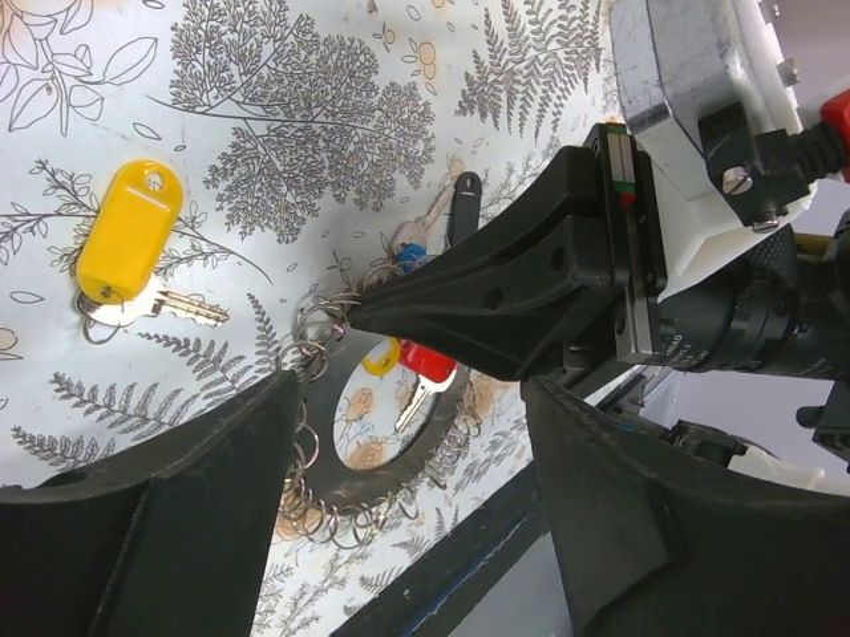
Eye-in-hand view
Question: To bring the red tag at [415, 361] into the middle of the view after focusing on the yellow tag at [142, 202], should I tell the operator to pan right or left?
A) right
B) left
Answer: A) right

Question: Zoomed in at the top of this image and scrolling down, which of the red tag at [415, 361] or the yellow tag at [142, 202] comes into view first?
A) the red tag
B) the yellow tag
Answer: B) the yellow tag

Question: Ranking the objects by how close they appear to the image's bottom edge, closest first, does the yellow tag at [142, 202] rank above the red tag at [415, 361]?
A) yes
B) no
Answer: B) no

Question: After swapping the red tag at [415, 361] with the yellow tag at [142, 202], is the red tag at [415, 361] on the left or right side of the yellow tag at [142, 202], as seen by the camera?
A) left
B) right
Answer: A) left

